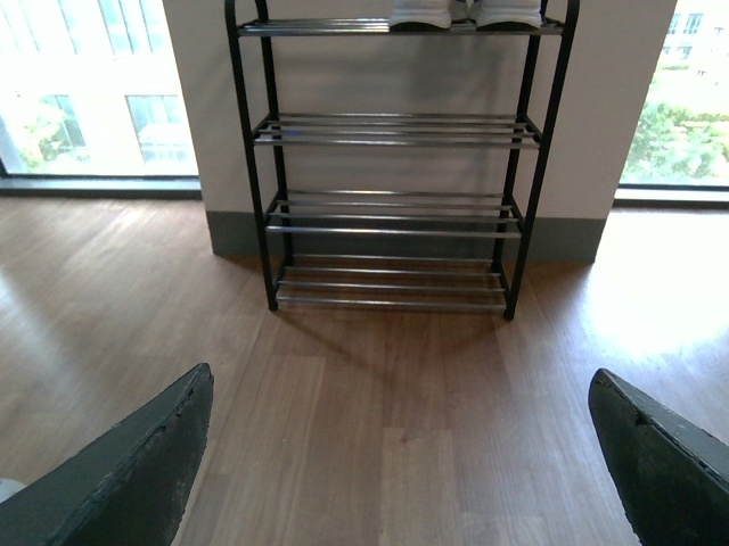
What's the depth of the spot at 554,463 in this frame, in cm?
About 65.1 cm.
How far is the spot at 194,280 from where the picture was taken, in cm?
106.1 cm or so.
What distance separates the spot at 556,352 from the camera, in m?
0.843 m or so.
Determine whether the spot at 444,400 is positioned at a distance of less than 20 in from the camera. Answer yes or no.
no
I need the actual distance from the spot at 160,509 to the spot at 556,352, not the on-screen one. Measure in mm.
Best guess: 865 mm.
